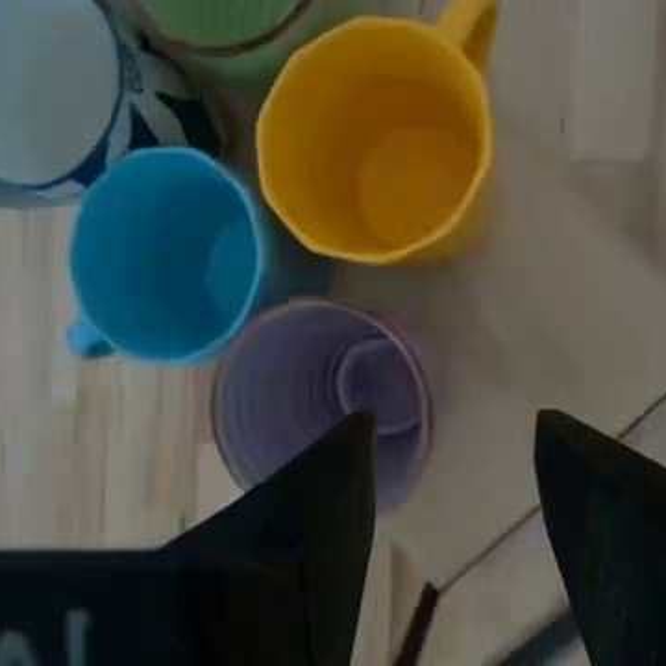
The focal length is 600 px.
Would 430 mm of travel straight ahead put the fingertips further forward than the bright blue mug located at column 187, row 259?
Yes.
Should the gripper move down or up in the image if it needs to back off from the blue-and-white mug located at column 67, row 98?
down
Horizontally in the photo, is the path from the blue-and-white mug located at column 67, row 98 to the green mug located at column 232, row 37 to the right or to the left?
right
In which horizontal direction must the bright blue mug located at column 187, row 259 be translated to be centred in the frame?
right
